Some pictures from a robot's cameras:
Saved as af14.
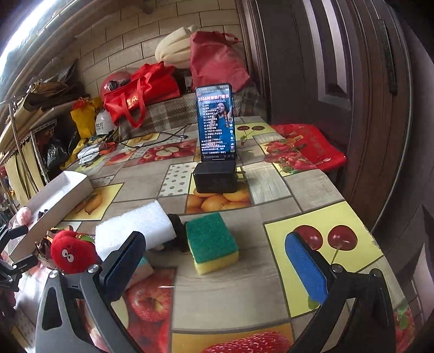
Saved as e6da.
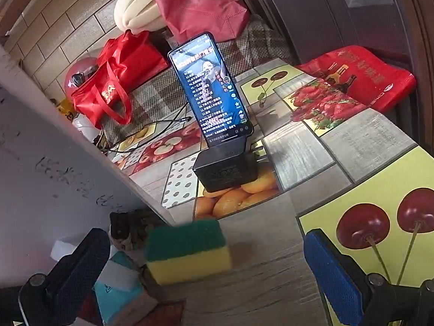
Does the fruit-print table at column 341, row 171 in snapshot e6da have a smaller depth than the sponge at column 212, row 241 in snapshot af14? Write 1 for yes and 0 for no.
0

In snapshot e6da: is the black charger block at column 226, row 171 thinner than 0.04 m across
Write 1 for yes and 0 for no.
0

